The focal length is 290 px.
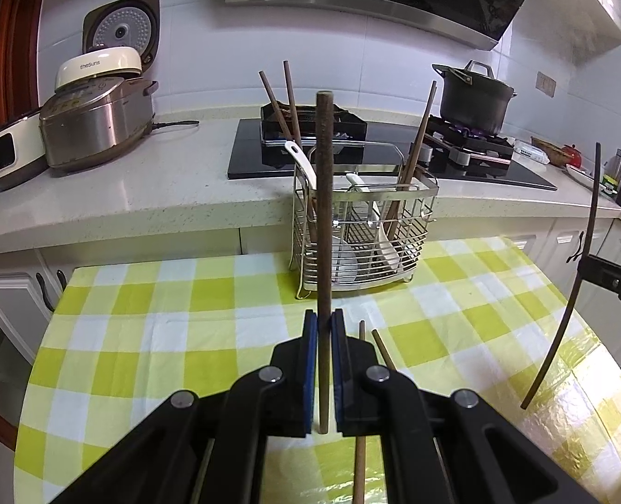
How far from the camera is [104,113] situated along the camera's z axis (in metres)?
0.409

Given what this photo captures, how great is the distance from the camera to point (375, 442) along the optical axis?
20.5cm

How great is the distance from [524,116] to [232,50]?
4.165ft

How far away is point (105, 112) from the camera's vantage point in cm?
41.0

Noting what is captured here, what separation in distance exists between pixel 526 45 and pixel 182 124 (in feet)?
4.690

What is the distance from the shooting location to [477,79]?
1.683ft

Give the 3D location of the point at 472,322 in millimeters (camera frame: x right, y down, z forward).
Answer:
(209, 93, 321)

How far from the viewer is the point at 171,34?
592mm

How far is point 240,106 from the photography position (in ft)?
2.559

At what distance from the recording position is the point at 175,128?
710mm

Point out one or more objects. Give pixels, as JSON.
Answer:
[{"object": "brown chopstick", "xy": [323, 203]}]

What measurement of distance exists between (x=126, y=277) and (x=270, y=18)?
2.609ft

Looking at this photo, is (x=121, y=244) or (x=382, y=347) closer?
(x=382, y=347)

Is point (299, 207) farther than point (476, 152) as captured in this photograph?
No

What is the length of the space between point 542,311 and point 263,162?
50.9cm

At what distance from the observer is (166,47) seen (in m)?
0.614

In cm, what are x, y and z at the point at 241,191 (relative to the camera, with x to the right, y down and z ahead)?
(-9.1, -7.8, 36.1)

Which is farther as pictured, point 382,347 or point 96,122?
point 96,122
